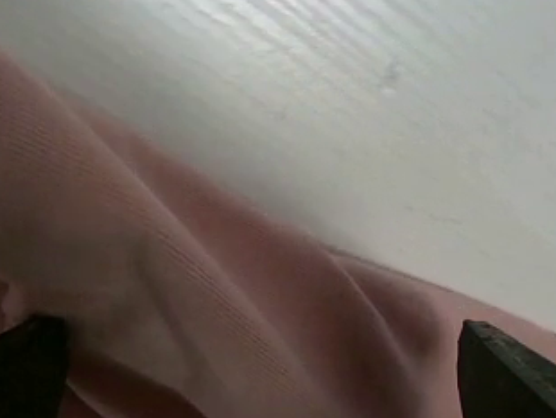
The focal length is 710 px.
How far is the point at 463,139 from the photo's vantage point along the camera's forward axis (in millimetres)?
169

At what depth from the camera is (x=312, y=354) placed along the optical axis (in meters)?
0.16

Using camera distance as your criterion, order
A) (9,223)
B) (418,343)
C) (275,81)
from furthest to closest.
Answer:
(418,343)
(275,81)
(9,223)

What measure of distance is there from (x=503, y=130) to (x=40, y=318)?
0.12 metres

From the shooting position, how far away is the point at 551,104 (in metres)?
0.17

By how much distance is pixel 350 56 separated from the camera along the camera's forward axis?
0.503 feet

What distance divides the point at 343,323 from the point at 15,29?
0.09 m

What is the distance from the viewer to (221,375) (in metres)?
0.14

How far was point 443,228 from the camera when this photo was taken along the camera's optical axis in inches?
6.96

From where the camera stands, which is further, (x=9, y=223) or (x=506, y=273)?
(x=506, y=273)

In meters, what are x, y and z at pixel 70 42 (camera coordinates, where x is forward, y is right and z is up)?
(0.135, -0.039, 0.031)

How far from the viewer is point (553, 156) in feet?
0.59

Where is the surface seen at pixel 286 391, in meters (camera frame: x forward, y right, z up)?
(0.150, 0.002, -0.039)

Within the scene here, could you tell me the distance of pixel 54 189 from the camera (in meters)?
0.12

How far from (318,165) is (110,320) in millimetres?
57

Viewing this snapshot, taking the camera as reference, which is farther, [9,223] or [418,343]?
[418,343]

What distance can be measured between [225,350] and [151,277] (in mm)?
22

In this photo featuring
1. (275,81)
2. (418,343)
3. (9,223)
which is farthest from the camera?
(418,343)

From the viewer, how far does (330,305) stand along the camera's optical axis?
158 millimetres

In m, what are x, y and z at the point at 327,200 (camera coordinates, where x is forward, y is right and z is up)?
(0.163, 0.011, 0.002)

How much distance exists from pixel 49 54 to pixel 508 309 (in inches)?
5.29

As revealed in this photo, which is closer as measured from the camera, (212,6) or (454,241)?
(212,6)

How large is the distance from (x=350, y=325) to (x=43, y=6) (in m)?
0.09
